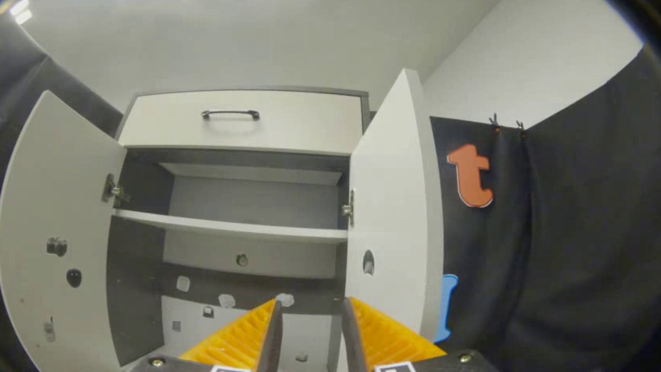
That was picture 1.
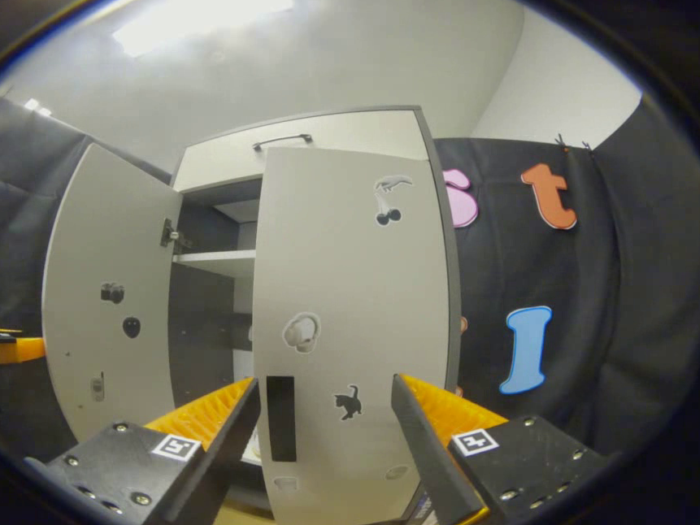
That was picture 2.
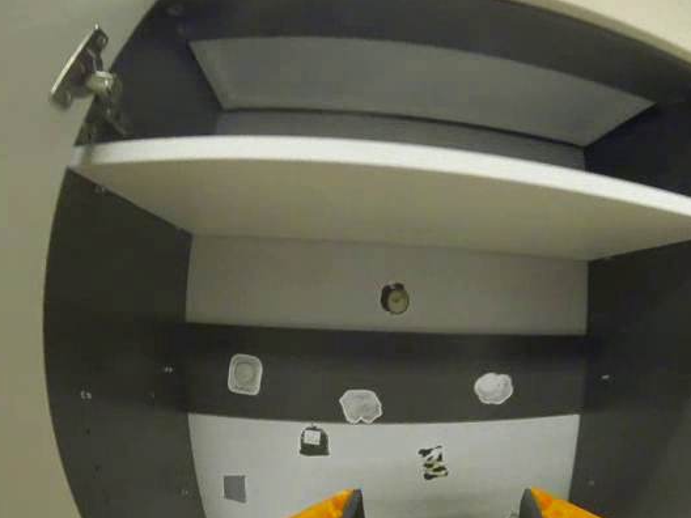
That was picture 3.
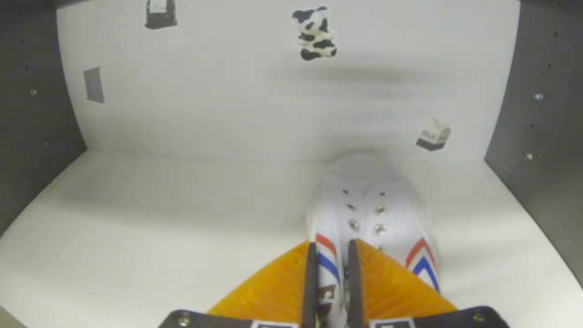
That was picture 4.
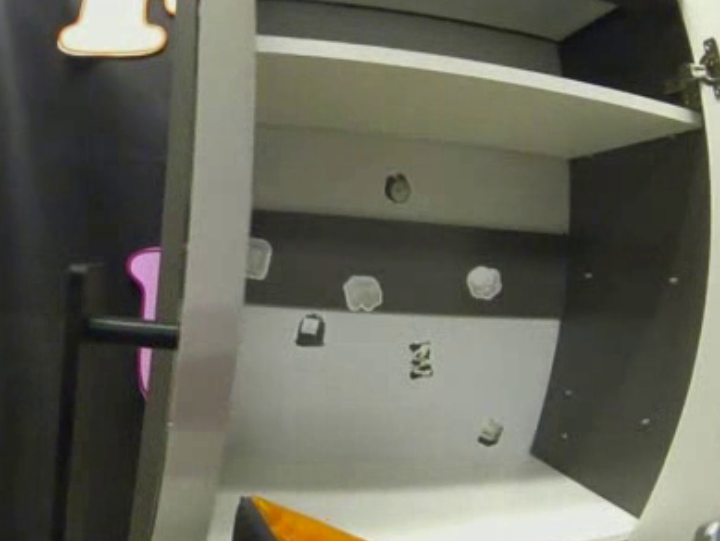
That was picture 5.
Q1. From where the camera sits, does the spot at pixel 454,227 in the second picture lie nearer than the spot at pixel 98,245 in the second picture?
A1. No.

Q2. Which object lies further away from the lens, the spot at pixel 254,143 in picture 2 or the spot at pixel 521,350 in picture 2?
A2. The spot at pixel 521,350 in picture 2.

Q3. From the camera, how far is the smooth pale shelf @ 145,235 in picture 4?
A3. 20.2 centimeters.

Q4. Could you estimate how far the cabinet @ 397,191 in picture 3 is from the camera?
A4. 26.5 centimeters.

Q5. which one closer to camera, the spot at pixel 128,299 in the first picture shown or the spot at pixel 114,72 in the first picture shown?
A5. The spot at pixel 128,299 in the first picture shown.

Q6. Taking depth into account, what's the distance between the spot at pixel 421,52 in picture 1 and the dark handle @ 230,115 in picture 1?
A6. 211.5 centimeters.

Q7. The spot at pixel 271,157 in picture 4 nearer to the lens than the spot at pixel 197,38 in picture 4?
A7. No.

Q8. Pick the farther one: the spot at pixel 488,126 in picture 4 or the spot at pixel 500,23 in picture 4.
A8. The spot at pixel 488,126 in picture 4.

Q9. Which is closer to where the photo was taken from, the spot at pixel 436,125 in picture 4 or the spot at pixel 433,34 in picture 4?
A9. The spot at pixel 433,34 in picture 4.

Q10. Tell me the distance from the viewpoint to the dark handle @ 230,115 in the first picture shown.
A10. 43.2 centimeters.

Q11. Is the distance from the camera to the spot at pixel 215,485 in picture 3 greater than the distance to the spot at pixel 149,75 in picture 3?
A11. Yes.

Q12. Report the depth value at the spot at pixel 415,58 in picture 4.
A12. 21.8 centimeters.

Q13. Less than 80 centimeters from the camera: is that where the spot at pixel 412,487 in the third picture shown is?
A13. Yes.

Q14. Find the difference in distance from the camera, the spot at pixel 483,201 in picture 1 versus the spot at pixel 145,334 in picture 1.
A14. 40.2 centimeters.

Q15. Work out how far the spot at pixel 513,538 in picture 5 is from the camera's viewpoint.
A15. 53.7 centimeters.

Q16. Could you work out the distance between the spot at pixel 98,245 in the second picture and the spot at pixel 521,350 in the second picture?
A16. 101.0 centimeters.

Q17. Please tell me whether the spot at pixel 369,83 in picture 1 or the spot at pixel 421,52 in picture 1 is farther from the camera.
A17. The spot at pixel 369,83 in picture 1.

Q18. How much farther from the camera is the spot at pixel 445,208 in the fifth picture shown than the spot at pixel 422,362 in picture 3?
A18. 27.4 centimeters.

